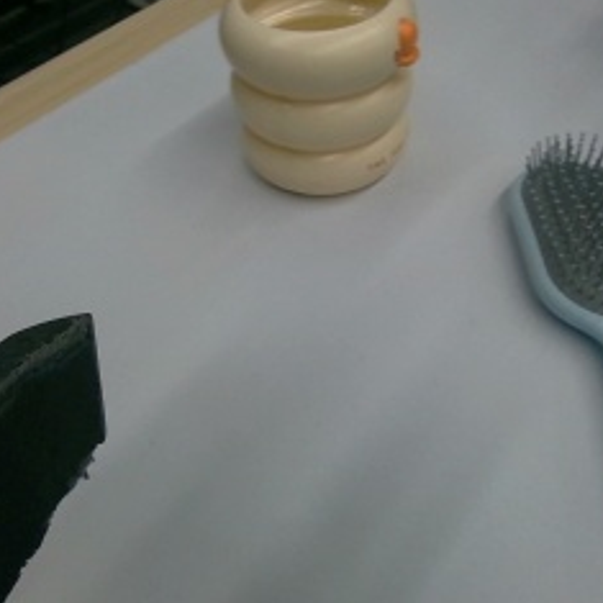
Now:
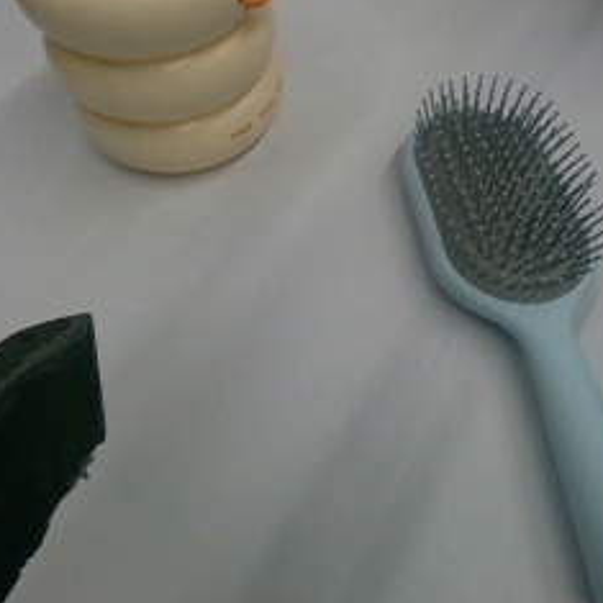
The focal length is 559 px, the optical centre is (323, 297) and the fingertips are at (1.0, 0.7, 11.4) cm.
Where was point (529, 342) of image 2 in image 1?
out of view
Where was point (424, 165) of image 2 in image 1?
[533, 199]
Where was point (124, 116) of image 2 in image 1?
[284, 144]
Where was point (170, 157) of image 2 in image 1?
[314, 181]
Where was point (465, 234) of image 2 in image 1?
[566, 257]
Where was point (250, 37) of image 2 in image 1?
[395, 90]
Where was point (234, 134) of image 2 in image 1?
[370, 166]
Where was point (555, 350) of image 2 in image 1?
out of view
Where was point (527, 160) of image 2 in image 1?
out of view
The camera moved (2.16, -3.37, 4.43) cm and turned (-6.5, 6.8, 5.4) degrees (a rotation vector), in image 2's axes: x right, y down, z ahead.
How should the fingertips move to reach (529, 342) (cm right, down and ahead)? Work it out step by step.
In image 1: out of view, so can't triangulate
Depth by eye ≈ 21.4 cm
Right of the camera = (x - centre x) * depth / focal length = (529 - 323) * 21.4 / 559 = 7.9 cm
Down from the camera = (y - centre y) * depth / focal length = (342 - 297) * 21.4 / 559 = 1.7 cm
Offset = (right, down, depth) - fingertips = (7.9, 1.7, 21.4) - (1.0, 0.7, 11.4) = (6.9, 1.0, 10.0) cm
Would closing now pinch that exact spot? no
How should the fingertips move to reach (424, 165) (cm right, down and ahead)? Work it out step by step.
In image 1: (533, 199)
Lens distortion: small
With the camera's turn undone = (533, 199) rotated by (6.5, -6.8, -5.4) degrees = (452, 120)
Shift in y = 120 - 165 = -45 px
Pixels from centre = 120 - 297 = -177 px
Depth = (focal length * move down - pixels from centre * move ahead) / shift = (559 * (-3.37) - (-177) * 4.43) / (-45) = (-1883.83 - (-784.11)) / (-45) = -1099.72 / (-45) = 24.4 cm
Right of the camera = (x - centre x) * depth / focal length = (424 - 323) * 24.4 / 559 = 4.4 cm
Down from the camera = (y - centre y) * depth / focal length = (165 - 297) * 24.4 / 559 = -5.8 cm
Offset = (right, down, depth) - fingertips = (4.4, -5.8, 24.4) - (1.0, 0.7, 11.4) = (3.4, -6.5, 13.0) cm
Would closing now pinch that exact spot? no
